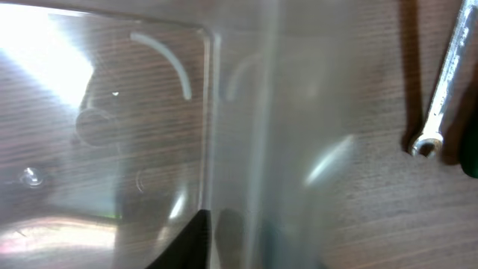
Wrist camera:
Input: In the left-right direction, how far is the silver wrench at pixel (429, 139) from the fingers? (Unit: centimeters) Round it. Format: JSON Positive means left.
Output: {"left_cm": -12}
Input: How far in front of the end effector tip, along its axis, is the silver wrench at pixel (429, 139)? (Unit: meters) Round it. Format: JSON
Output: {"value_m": 0.06}
